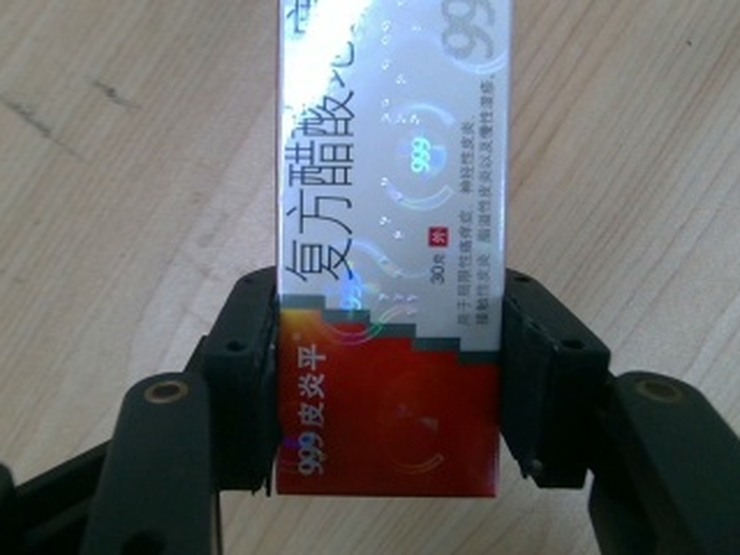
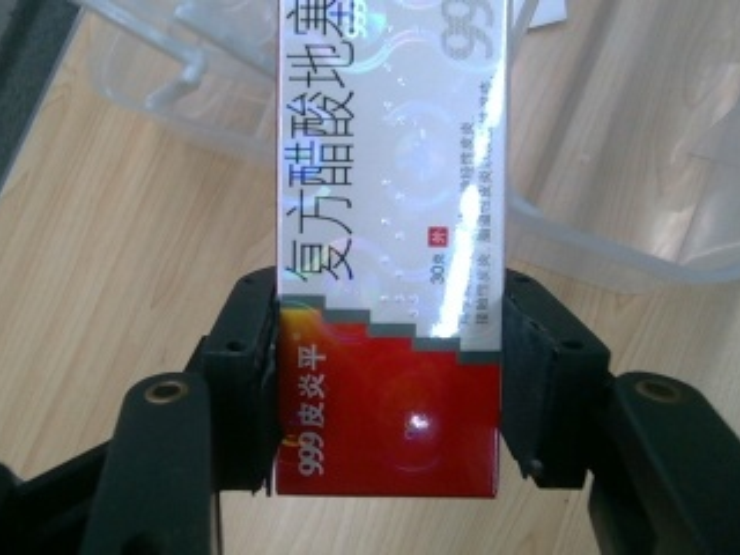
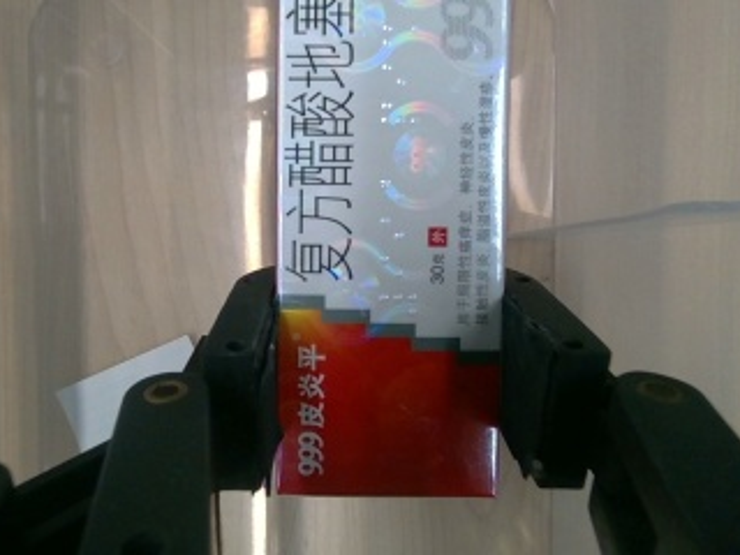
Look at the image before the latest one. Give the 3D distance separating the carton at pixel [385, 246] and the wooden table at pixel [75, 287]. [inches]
Roughly 14.3 inches.

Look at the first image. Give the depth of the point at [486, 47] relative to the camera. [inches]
I'd estimate 3.3 inches.

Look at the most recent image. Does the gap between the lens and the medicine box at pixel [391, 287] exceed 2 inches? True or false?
True.

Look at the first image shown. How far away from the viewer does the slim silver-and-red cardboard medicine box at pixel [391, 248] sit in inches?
It's 3.3 inches away.

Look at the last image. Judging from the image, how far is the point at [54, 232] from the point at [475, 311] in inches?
The distance is about 5.8 inches.

